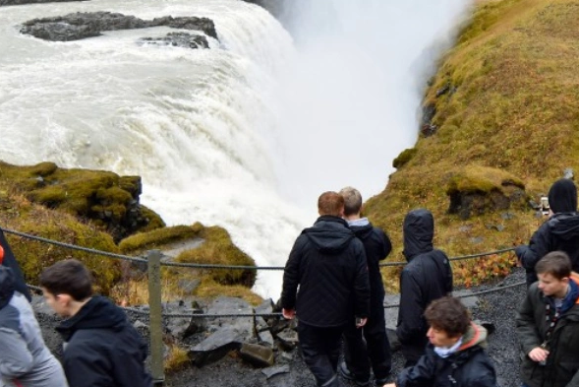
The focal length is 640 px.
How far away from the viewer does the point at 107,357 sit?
13.6 feet

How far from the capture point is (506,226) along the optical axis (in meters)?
14.7

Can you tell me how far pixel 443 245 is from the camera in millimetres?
14406

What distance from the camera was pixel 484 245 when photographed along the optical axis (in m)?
14.0

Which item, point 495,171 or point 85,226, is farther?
point 495,171

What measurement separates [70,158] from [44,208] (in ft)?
30.4

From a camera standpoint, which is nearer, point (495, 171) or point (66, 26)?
point (495, 171)

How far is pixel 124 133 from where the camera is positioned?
2276 centimetres

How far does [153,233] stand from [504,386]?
8.87 metres

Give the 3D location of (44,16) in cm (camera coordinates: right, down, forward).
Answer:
(-1747, -1289, 4939)

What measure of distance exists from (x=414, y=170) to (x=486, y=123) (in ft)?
11.9

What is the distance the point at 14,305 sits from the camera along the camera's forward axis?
4783mm

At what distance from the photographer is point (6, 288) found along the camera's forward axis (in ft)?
15.2

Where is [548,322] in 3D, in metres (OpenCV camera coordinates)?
(2.07, 1.03, 4.86)

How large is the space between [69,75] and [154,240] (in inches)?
753

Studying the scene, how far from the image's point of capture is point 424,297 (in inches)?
228

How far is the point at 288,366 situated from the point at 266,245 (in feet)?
38.3

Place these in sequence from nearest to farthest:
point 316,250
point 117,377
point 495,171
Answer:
point 117,377, point 316,250, point 495,171

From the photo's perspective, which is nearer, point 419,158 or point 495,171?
point 495,171

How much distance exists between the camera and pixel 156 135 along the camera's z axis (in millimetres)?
23364

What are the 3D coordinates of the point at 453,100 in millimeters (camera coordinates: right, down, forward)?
(7341, -4113, 27556)

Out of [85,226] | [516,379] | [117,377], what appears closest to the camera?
[117,377]

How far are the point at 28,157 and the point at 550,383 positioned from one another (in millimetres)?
19436
